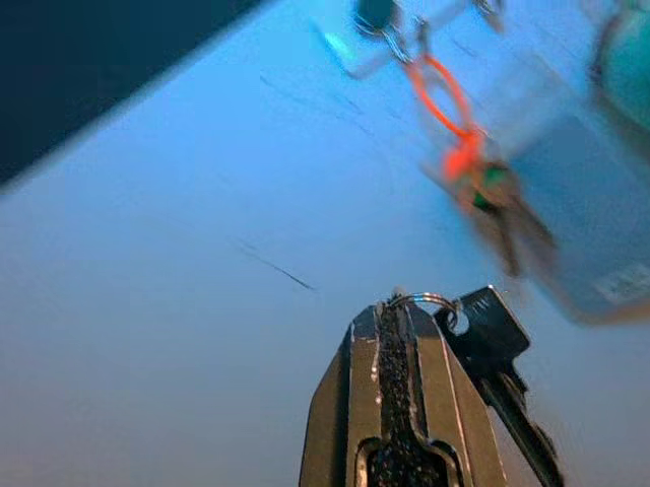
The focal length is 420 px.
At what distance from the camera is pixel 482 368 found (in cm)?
10.1

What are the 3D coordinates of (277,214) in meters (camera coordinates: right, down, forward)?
(-0.024, -0.014, 0.198)

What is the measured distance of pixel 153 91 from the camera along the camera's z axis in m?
0.209

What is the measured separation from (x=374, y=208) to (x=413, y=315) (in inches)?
3.96

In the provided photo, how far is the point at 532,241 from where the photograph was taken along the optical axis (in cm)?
16.9

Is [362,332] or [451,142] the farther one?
[451,142]

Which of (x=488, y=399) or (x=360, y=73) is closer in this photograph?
(x=488, y=399)

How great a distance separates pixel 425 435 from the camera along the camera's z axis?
0.067m

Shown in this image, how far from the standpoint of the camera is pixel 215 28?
0.671 feet

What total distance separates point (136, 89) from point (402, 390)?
20.5cm

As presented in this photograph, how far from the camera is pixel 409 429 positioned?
69mm

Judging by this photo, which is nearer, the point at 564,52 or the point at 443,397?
the point at 443,397

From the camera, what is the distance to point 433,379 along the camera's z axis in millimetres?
78

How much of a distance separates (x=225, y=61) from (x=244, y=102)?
0.077ft

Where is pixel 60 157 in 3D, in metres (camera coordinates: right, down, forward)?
(-0.142, -0.046, 0.217)

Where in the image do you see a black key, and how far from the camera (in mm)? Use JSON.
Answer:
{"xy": [494, 327], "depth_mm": 98}

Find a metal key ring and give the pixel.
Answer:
(421,299)

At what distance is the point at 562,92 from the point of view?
0.180m

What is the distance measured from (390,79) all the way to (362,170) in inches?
1.76
